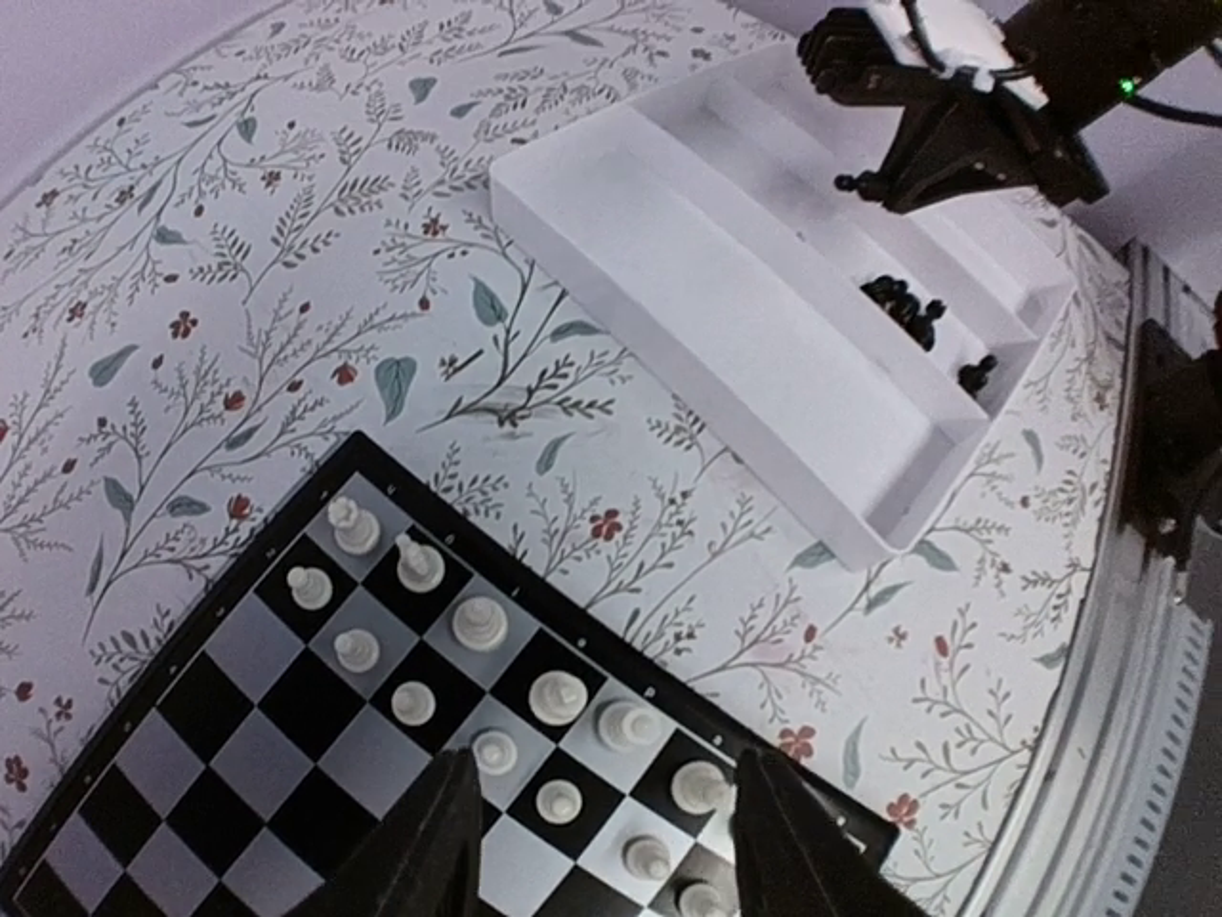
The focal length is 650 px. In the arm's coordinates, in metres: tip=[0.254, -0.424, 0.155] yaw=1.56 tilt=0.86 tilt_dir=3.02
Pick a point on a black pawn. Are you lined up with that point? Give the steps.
Black pawn: at (974, 377)
Going straight down, the gripper lands at: (558, 744)
Error right in the image ≈ 0.216 m
Error up in the image ≈ 0.170 m
Image right, in the arm's axes = (cos(yaw), sin(yaw)) = (cos(1.56), sin(1.56)) = (0.011, 1.000)
Image up, in the arm's axes = (-sin(yaw), cos(yaw)) = (-1.000, 0.011)
Move = error right × image right + error up × image up = 0.216 × (0.011, 1.000) + 0.170 × (-1.000, 0.011) = (-0.168, 0.218) m
New position = tip + move = (0.254, -0.424) + (-0.168, 0.218) = (0.086, -0.206) m
Length of the move = √((-0.168)² + 0.218²) = 0.275 m
Lined up (within 0.02 m)? 0.275 ≥ 0.02, so no
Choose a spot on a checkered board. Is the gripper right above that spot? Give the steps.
Checkered board: at (249, 763)
Going straight down, the gripper lands at: (558, 744)
Error right in the image ≈ -0.115 m
Error up in the image ≈ -0.017 m
Image right, in the arm's axes = (cos(yaw), sin(yaw)) = (cos(1.56), sin(1.56)) = (0.011, 1.000)
Image up, in the arm's axes = (-sin(yaw), cos(yaw)) = (-1.000, 0.011)
Move = error right × image right + error up × image up = -0.115 × (0.011, 1.000) + (-0.017) × (-1.000, 0.011) = (0.016, -0.115) m
New position = tip + move = (0.254, -0.424) + (0.016, -0.115) = (0.270, -0.539) m
Length of the move = √(0.016² + (-0.115)²) = 0.116 m
Lined up (within 0.02 m)? 0.116 ≥ 0.02, so no
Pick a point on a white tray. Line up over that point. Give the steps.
White tray: at (684, 211)
Going straight down, the gripper lands at: (558, 744)
Error right in the image ≈ 0.063 m
Error up in the image ≈ 0.271 m
Image right, in the arm's axes = (cos(yaw), sin(yaw)) = (cos(1.56), sin(1.56)) = (0.011, 1.000)
Image up, in the arm's axes = (-sin(yaw), cos(yaw)) = (-1.000, 0.011)
Move = error right × image right + error up × image up = 0.063 × (0.011, 1.000) + 0.271 × (-1.000, 0.011) = (-0.270, 0.066) m
New position = tip + move = (0.254, -0.424) + (-0.270, 0.066) = (-0.016, -0.358) m
Length of the move = √((-0.270)² + 0.066²) = 0.278 m
Lined up already (within 0.02 m)? 0.278 ≥ 0.02, so no
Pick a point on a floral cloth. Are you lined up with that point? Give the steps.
Floral cloth: at (264, 268)
Going straight down, the gripper lands at: (558, 744)
Error right in the image ≈ -0.161 m
Error up in the image ≈ 0.217 m
Image right, in the arm's axes = (cos(yaw), sin(yaw)) = (cos(1.56), sin(1.56)) = (0.011, 1.000)
Image up, in the arm's axes = (-sin(yaw), cos(yaw)) = (-1.000, 0.011)
Move = error right × image right + error up × image up = -0.161 × (0.011, 1.000) + 0.217 × (-1.000, 0.011) = (-0.219, -0.159) m
New position = tip + move = (0.254, -0.424) + (-0.219, -0.159) = (0.035, -0.583) m
Length of the move = √((-0.219)² + (-0.159)²) = 0.271 m
Lined up (within 0.02 m)? 0.271 ≥ 0.02, so no
